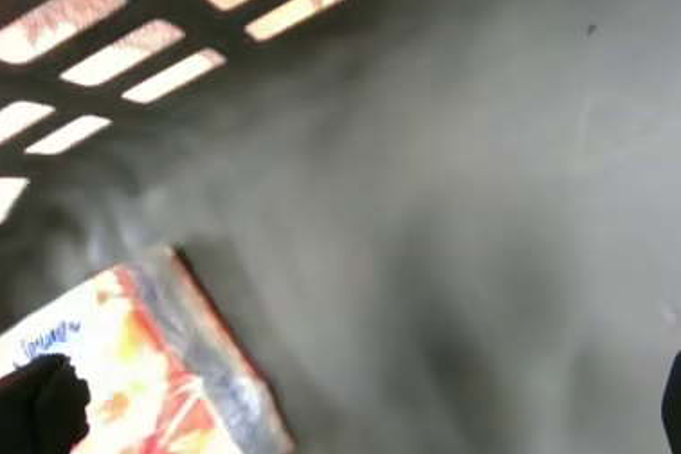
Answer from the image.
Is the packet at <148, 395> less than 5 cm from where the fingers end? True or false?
False.
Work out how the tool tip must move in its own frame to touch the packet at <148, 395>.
Left: 5.7 cm, down: 4.3 cm, forward: 3.8 cm.
